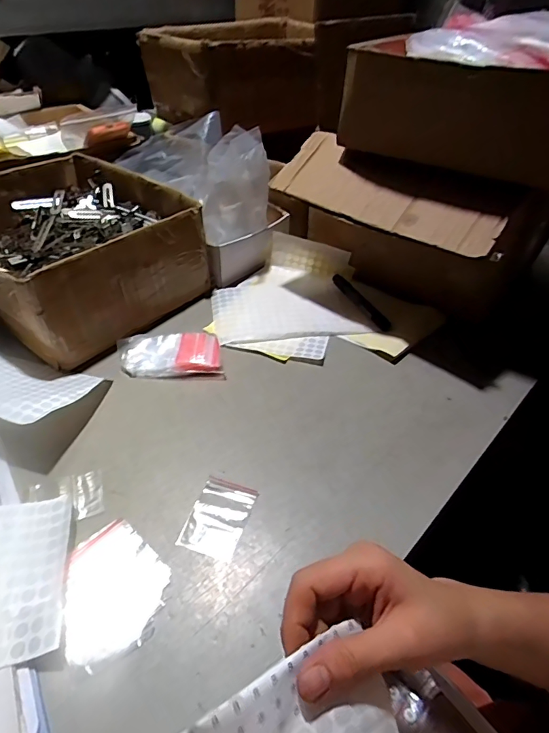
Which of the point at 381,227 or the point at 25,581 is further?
the point at 381,227

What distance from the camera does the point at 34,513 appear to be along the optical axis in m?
0.365

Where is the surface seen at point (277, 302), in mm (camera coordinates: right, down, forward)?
(4, -90, 598)

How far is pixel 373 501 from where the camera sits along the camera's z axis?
15.22 inches

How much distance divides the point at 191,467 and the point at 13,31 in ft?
2.779

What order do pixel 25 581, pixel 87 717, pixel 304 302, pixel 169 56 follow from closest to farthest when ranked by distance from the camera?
1. pixel 87 717
2. pixel 25 581
3. pixel 304 302
4. pixel 169 56

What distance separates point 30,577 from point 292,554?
204mm

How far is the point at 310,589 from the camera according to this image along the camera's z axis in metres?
0.253

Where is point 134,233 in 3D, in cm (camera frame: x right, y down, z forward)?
(-16.5, -15.6, 50.2)

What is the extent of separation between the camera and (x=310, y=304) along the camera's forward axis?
0.601m

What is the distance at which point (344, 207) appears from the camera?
51.3cm

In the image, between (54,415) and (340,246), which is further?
(340,246)

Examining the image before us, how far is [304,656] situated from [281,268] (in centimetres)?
51.6

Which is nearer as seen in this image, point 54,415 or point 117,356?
point 54,415

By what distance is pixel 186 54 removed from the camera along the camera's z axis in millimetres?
652

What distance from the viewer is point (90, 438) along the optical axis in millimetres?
436

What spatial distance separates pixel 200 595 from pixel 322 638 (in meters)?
0.116

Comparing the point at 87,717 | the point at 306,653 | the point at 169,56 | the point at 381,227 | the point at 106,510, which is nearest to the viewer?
the point at 306,653

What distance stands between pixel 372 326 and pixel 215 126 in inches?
15.21

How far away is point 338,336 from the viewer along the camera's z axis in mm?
557

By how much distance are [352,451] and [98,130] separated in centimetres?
66.7

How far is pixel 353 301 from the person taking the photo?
61.1 cm

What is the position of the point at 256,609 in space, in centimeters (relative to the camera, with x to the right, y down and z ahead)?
(-1.4, 18.4, 32.3)
